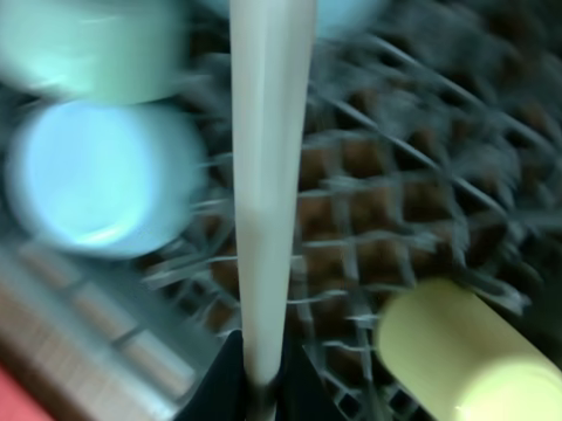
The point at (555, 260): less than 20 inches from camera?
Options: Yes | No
Yes
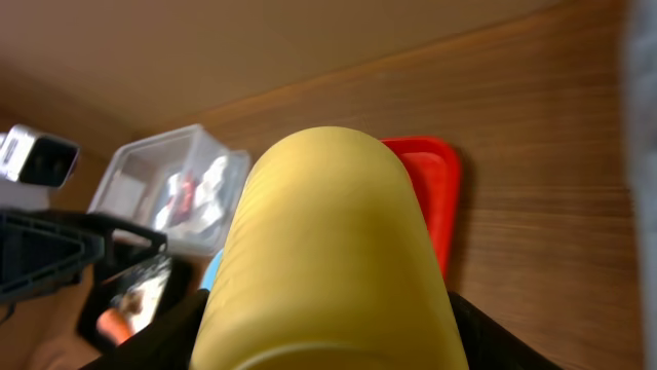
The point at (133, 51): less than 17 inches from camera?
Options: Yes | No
No
